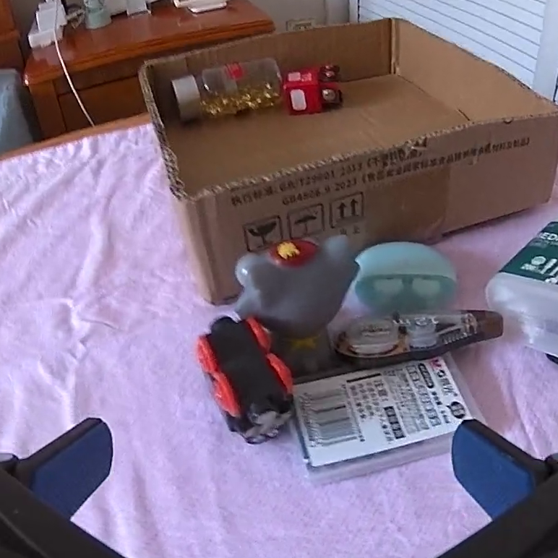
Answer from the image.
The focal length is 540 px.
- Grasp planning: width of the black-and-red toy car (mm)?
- The black-and-red toy car: about 30 millimetres.
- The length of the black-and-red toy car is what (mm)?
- 56 millimetres or so.
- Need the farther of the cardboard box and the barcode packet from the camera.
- The cardboard box is deeper.
